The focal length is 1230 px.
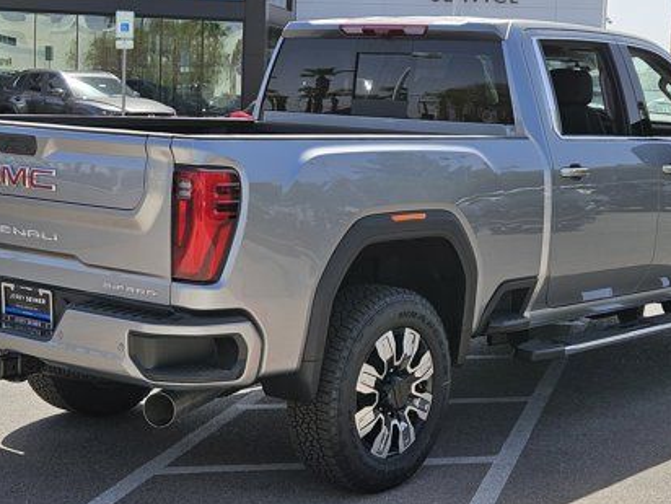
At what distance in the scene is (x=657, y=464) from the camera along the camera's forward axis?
5.71 meters

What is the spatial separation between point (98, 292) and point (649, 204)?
318cm

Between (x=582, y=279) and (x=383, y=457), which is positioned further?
(x=582, y=279)

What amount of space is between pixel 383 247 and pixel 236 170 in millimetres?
1007

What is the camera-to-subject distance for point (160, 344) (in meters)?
4.36

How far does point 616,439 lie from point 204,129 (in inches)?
110

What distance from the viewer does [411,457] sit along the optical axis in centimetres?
526

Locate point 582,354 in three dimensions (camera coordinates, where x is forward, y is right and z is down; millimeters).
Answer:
(8124, 1638, 681)

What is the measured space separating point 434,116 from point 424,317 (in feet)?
4.54

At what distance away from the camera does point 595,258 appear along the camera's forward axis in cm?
614

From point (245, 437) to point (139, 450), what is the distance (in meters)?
0.55

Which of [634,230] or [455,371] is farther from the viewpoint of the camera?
[455,371]

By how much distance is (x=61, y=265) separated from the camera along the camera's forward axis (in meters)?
4.67

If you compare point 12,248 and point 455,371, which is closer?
point 12,248

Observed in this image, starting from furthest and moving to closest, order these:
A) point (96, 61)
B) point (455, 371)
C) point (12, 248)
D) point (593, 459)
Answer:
point (96, 61) → point (455, 371) → point (593, 459) → point (12, 248)

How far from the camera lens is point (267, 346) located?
4528 millimetres

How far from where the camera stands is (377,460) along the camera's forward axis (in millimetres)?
5079

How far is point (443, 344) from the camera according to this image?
5.33m

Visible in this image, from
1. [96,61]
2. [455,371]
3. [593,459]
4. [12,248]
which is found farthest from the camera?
[96,61]

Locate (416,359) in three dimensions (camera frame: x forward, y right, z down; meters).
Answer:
(5.23, 0.34, 0.46)

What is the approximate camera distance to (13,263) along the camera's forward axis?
4844 mm

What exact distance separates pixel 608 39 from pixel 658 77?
565 millimetres

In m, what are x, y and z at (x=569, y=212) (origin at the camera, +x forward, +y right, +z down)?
(5.90, 1.13, -0.19)
